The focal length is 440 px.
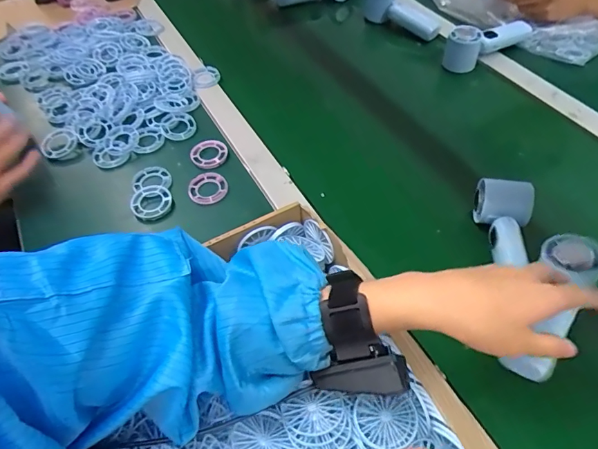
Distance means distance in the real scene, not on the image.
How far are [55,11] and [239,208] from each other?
59.7 centimetres

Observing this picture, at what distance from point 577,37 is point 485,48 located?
0.160 m

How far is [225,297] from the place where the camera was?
0.314 m

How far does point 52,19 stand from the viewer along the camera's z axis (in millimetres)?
808

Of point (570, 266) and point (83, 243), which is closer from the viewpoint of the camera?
point (83, 243)

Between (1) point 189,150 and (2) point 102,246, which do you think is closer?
(2) point 102,246

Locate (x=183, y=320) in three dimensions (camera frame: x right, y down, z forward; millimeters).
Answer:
(-78, 65, 296)

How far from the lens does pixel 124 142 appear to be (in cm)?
62.8

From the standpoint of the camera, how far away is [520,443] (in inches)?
19.69

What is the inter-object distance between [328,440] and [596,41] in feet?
2.509

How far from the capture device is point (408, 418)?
0.350m

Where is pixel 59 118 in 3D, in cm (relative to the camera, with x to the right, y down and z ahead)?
(-35.8, -15.8, 65.6)

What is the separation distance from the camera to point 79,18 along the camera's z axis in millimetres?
794

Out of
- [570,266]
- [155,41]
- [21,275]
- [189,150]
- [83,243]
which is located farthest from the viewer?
[155,41]

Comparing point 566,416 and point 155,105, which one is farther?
point 155,105

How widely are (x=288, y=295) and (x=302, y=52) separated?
821 millimetres

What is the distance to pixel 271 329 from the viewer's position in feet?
1.037

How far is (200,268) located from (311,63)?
77.8cm

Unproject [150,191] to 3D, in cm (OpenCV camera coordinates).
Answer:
(-19.2, -4.3, 56.8)

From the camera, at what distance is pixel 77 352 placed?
246mm

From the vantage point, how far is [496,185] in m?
0.506

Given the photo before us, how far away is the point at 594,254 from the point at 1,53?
36.21 inches

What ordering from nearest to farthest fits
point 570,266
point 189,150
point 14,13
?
point 570,266
point 189,150
point 14,13
